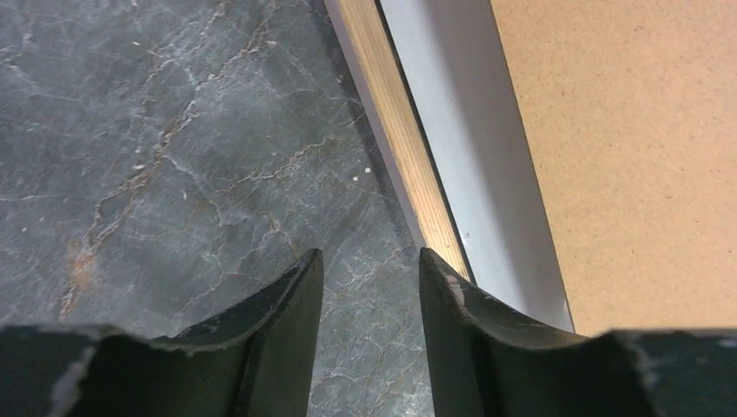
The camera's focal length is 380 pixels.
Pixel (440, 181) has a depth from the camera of 185 millimetres.
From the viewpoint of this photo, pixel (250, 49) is 165 millimetres away.
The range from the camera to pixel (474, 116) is 181 millimetres.
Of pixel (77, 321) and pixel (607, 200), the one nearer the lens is pixel (607, 200).
